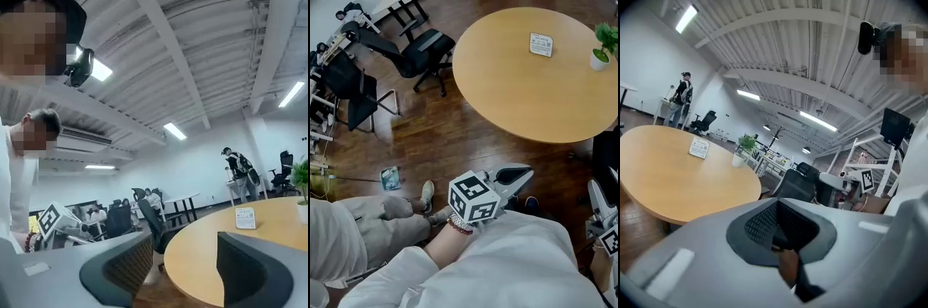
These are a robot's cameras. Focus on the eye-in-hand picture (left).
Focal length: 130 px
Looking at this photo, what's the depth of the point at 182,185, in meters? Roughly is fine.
around 4.76 meters
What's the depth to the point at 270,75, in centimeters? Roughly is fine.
around 181 centimeters
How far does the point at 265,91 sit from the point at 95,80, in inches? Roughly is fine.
around 154 inches
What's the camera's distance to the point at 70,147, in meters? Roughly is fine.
around 3.54 meters
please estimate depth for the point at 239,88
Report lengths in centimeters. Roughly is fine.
around 289 centimeters
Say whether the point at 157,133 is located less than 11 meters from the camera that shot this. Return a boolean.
true
